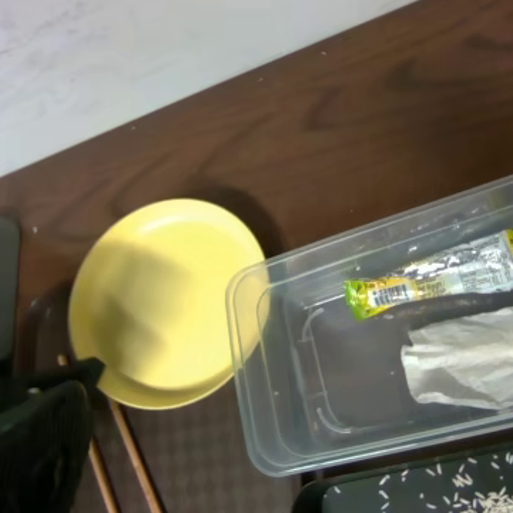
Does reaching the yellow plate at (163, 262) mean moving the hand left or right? Left
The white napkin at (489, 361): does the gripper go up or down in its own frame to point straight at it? Down
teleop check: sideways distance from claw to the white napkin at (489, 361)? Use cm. 12.1 cm right
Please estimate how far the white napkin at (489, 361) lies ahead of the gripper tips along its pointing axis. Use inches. 7.4 in
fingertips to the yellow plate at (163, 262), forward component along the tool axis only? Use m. 0.344 m
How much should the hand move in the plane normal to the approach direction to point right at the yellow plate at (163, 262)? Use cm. 15.1 cm left, 12.8 cm down
